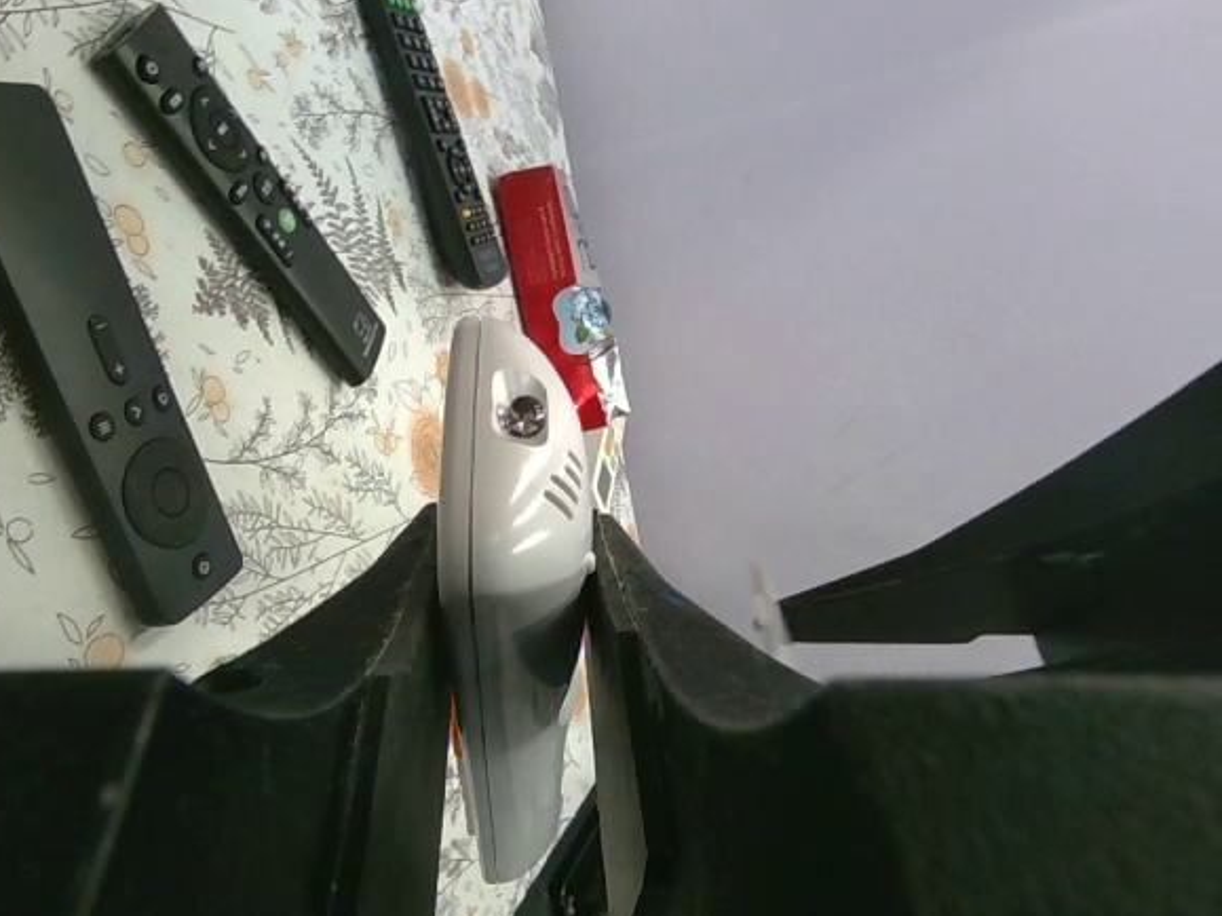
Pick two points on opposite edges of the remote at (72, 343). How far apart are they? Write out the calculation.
Actual size ≈ 3.5 cm
Edges: (24, 364), (138, 315)
Size in the image = √((138 - 24)² + (364 - 315)²) = 124 px
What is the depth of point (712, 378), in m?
0.783
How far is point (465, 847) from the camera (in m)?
0.381
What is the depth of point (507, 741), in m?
0.132
